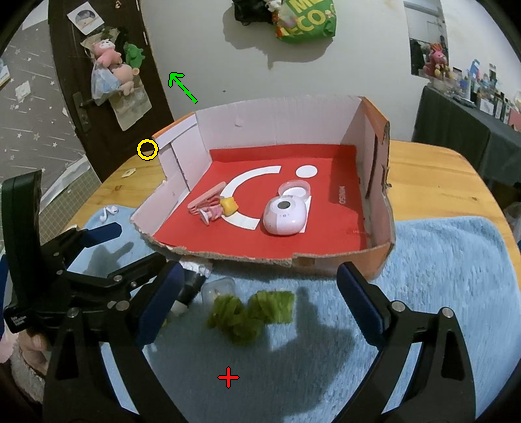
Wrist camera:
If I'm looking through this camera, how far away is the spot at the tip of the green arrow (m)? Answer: 1.186 m
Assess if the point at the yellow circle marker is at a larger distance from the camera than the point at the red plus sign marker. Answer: yes
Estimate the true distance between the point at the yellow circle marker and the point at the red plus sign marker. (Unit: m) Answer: 1.515 m
